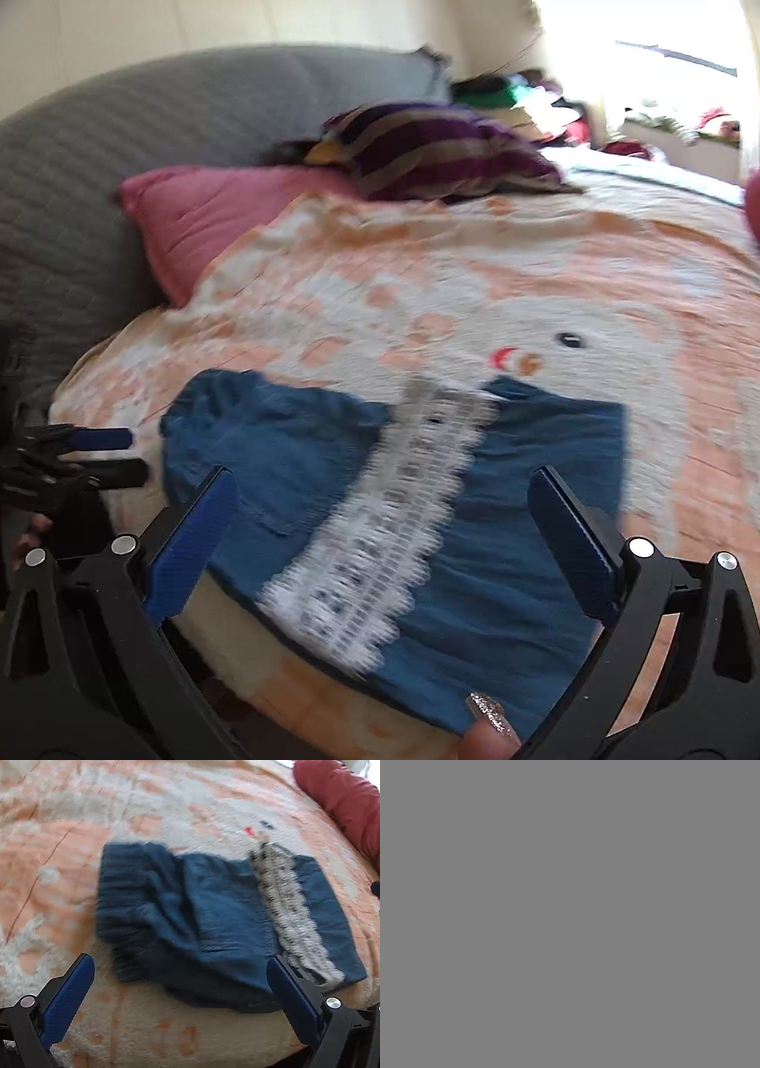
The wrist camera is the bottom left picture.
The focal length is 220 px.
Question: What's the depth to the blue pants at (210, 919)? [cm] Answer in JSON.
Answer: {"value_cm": 17}

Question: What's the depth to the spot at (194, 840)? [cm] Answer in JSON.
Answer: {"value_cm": 28}

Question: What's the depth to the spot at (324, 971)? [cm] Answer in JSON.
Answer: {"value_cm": 19}

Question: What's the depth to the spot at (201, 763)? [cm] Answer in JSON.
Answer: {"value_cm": 48}

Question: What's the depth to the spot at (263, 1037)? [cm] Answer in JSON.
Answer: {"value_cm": 17}

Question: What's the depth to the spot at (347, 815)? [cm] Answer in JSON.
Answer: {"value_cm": 63}

